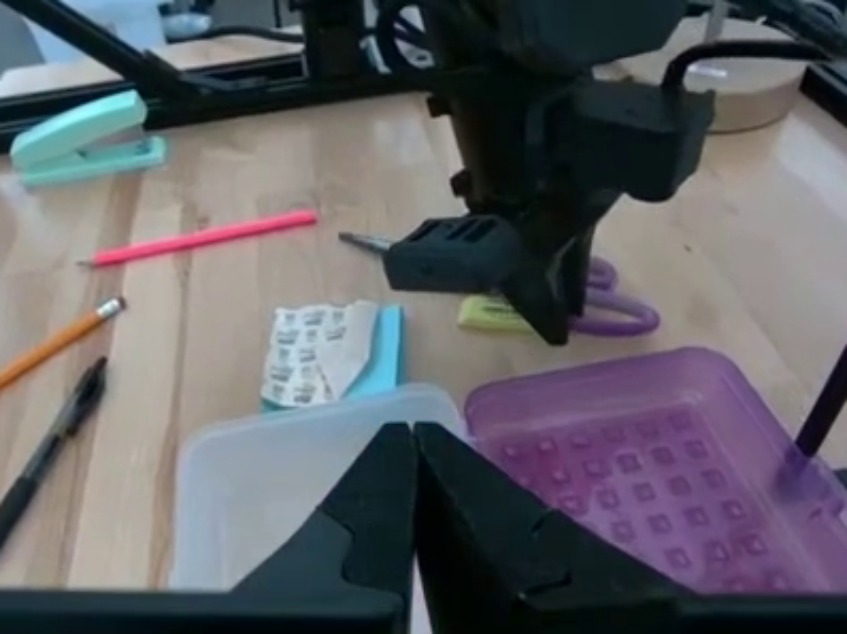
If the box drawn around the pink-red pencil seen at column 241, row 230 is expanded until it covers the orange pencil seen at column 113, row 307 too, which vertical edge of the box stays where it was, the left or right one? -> right
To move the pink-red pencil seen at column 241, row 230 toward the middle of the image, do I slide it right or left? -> right
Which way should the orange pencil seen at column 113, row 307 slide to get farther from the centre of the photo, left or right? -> left
